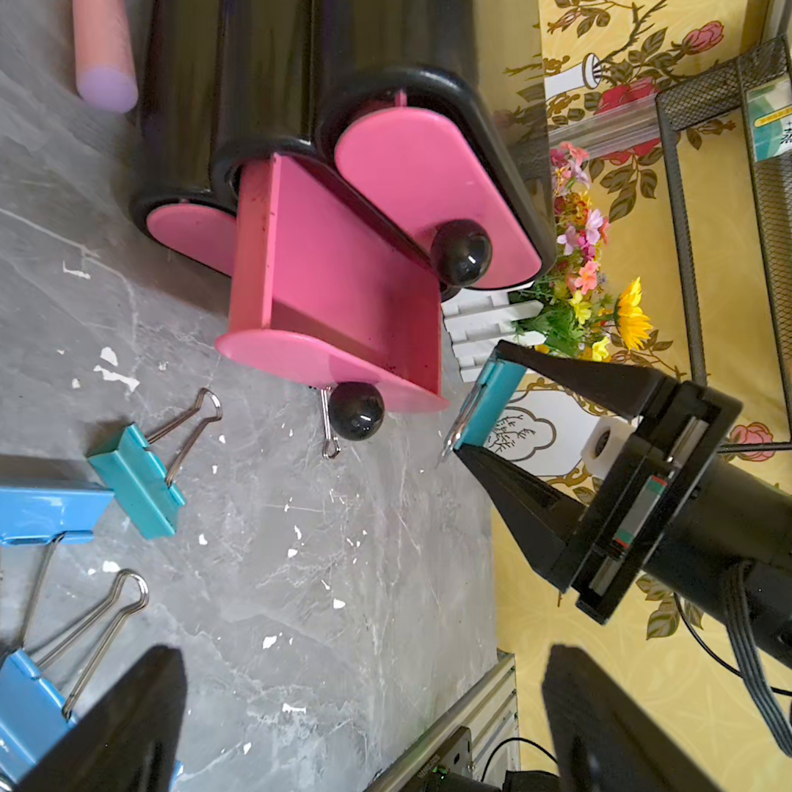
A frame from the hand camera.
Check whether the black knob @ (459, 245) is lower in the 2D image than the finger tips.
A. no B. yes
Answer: A
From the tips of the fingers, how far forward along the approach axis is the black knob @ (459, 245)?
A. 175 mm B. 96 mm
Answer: A
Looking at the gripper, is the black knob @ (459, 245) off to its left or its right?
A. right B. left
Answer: A
